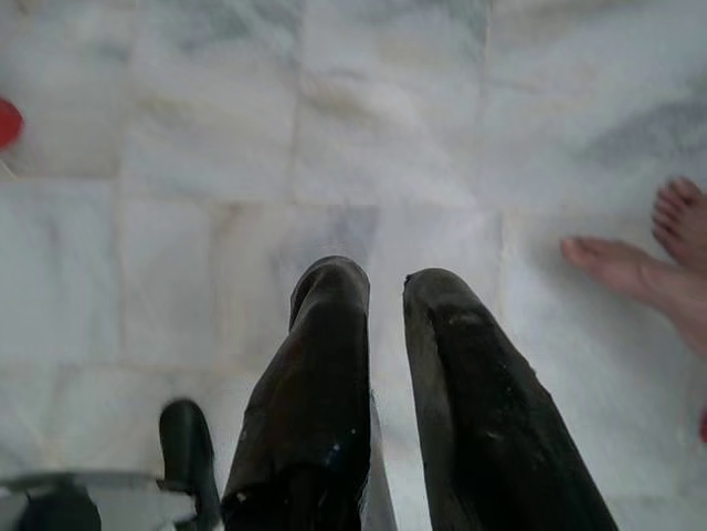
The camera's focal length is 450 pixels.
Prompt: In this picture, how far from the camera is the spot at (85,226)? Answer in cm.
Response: 66.6

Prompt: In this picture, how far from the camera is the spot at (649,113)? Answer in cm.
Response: 61.9

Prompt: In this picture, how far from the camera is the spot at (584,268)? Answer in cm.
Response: 56.1

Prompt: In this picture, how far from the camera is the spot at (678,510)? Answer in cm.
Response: 60.1

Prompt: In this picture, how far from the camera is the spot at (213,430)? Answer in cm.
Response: 63.8

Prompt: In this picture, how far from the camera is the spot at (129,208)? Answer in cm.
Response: 66.1

